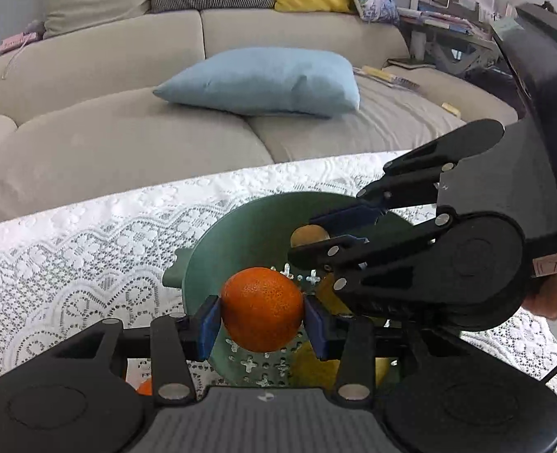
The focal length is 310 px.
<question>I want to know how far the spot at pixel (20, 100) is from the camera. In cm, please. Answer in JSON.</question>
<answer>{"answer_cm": 74.1}</answer>
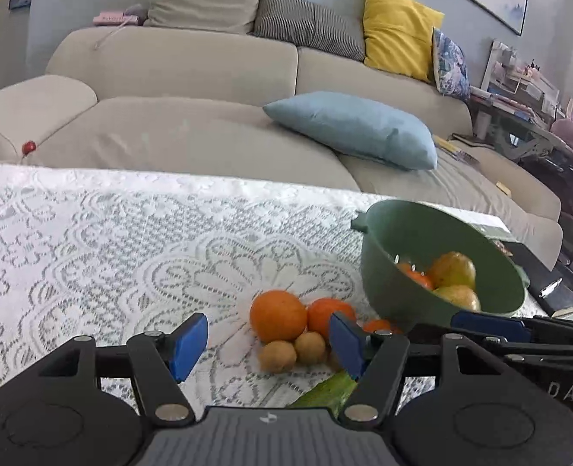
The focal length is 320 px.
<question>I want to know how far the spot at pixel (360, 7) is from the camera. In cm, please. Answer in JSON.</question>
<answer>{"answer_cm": 120.8}</answer>
